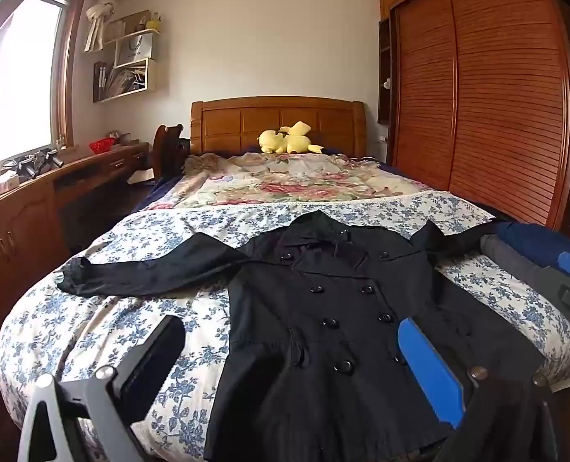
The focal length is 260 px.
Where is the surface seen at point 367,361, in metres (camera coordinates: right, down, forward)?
(0.108, 0.170, 0.288)

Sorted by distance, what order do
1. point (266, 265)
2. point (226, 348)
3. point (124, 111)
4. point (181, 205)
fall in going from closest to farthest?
point (226, 348) → point (266, 265) → point (181, 205) → point (124, 111)

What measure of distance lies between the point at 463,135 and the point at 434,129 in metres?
0.276

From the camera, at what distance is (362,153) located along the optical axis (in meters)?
2.064

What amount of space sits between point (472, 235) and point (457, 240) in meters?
0.059

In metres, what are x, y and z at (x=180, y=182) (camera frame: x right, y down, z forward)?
(-0.580, -0.272, 1.309)

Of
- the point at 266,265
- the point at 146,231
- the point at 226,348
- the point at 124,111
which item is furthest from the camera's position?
the point at 124,111

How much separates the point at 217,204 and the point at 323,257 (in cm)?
55.3

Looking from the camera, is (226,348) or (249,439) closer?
(249,439)

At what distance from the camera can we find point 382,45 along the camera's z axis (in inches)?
67.70

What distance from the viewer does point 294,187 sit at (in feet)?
4.049

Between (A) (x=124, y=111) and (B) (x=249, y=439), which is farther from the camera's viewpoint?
(A) (x=124, y=111)

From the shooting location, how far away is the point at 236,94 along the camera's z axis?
1885mm

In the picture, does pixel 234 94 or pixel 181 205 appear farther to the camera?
pixel 234 94

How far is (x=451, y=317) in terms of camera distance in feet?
1.134

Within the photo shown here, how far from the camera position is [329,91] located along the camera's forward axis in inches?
76.42

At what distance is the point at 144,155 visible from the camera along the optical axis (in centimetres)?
184.8

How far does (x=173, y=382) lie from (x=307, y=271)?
0.353 m

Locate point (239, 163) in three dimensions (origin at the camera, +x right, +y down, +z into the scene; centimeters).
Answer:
(-30.6, -45.9, 165.9)

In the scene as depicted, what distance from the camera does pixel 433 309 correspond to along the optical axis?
37.1cm

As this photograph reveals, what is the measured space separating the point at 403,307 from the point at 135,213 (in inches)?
38.62

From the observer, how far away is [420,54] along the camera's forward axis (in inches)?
46.98

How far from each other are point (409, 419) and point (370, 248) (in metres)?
0.460
